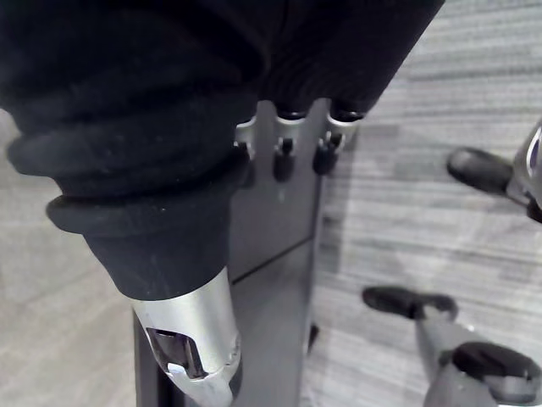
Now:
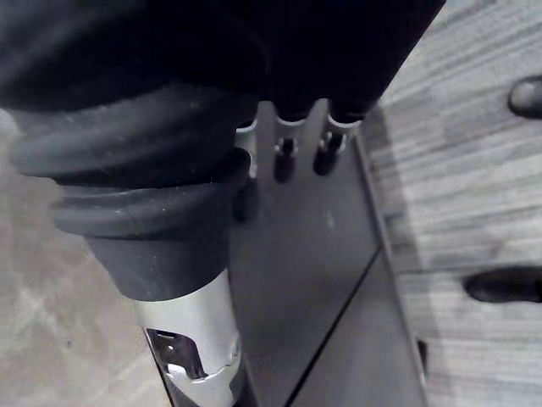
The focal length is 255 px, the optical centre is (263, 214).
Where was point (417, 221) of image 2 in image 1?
[349, 231]
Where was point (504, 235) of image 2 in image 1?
[405, 262]
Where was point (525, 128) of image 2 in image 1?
[451, 186]
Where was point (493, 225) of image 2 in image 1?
[400, 252]
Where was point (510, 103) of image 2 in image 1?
[449, 162]
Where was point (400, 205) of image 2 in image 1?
[341, 213]
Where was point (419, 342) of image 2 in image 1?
[314, 326]
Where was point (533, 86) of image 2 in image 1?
[469, 156]
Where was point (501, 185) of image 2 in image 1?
[418, 223]
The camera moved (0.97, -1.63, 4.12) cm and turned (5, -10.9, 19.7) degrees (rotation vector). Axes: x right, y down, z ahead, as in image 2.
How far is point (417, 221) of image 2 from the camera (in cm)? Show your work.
In image 1: (349, 231)
Lens distortion: small
Without the rotation = (349, 231) rotated by (-5, 10.9, -19.7) degrees = (412, 214)
Disparity in y = 214 - 221 = -7 px, too small to triangulate
Estimated depth: about 56.1 cm
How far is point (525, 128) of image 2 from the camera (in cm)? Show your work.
In image 1: (451, 186)
Lens distortion: too large to triangulate
Estimated depth: about 43.2 cm
